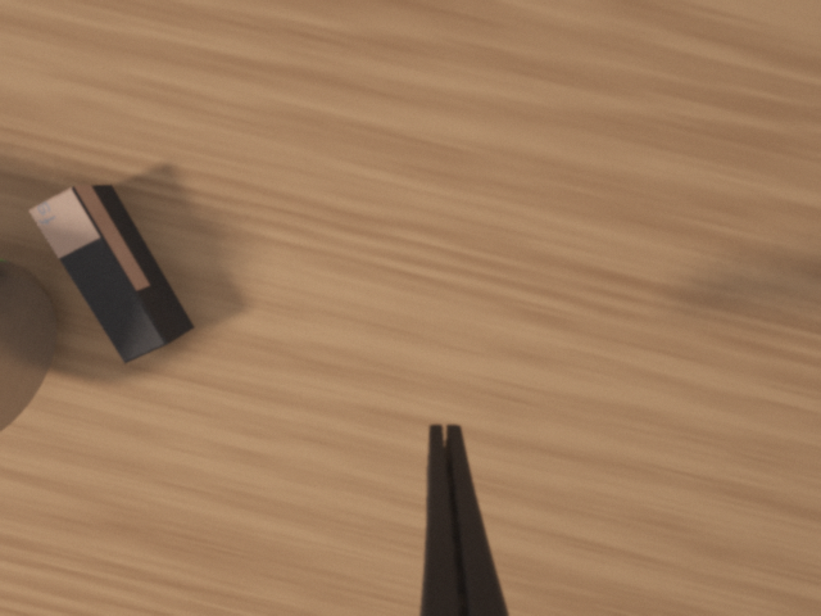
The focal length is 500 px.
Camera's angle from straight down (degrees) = 16
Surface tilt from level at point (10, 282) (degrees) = 89
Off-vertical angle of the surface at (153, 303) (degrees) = 1
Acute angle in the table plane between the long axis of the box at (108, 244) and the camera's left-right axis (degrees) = 65
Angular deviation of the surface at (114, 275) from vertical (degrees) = 89
